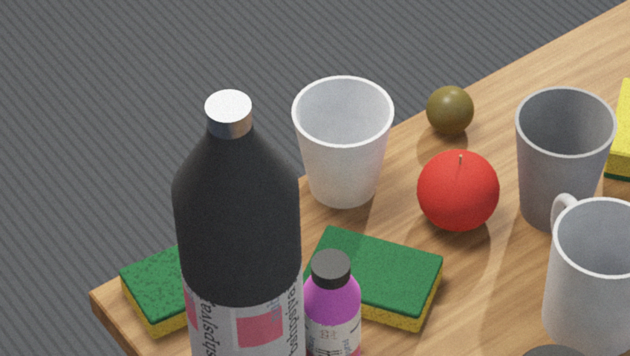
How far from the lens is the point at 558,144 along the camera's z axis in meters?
1.331

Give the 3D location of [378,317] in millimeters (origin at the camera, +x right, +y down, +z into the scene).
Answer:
(52, 115, 1255)

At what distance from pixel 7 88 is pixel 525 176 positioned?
4.634 ft

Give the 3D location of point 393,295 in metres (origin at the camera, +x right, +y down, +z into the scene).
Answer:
(0.064, 0.096, 1.249)

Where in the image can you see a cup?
(342,123)

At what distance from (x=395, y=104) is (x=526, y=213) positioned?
1158 mm

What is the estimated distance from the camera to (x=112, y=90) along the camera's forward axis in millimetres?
2507

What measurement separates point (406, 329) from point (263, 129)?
47.81 inches

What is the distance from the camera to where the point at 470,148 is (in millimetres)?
1395

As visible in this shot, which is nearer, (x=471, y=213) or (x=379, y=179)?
(x=471, y=213)

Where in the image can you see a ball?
(449, 110)

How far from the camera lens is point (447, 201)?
128.4 centimetres

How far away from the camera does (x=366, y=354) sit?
1.240m

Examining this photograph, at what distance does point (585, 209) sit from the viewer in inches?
47.95

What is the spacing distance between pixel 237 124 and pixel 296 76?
5.051ft

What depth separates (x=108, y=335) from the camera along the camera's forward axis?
85.26 inches

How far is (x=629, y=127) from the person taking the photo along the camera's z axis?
136.0 cm

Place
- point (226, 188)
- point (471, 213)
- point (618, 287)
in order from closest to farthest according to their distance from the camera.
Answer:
point (226, 188) → point (618, 287) → point (471, 213)

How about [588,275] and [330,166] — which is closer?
[588,275]
